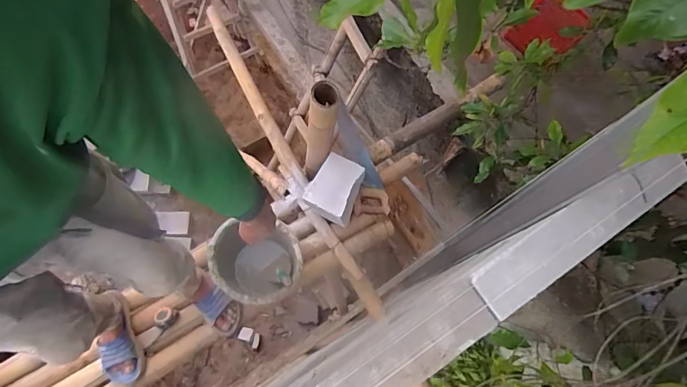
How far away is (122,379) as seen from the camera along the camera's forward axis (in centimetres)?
123.2

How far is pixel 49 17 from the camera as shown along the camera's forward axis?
7.29 inches

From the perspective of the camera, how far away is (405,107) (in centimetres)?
230.0

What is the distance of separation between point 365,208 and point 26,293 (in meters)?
0.992

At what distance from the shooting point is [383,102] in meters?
2.616

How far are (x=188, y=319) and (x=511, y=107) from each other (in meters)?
1.214

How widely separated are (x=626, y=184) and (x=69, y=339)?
1165mm

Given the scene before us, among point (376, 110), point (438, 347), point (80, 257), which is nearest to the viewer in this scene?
point (80, 257)

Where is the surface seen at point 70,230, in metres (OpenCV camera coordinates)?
(-0.359, 0.048, 0.540)

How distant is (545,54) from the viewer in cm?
124.3

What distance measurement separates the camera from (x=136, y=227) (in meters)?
0.689

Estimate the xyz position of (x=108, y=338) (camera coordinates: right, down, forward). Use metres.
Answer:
(-0.714, 0.440, 1.249)

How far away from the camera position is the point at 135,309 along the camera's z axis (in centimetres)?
129.6

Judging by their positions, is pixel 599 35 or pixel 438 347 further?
pixel 599 35

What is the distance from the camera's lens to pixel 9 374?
1.242 m

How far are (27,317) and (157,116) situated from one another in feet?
1.876

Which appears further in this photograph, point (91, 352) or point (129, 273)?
point (91, 352)

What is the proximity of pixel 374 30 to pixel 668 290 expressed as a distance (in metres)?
1.724

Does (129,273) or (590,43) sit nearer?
(129,273)

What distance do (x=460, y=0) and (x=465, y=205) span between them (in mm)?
2079

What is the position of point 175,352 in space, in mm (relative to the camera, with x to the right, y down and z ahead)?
(-536, 507, 1309)

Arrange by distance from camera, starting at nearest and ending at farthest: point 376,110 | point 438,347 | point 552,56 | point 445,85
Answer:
point 438,347
point 552,56
point 445,85
point 376,110

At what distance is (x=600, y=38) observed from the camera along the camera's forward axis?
1104mm
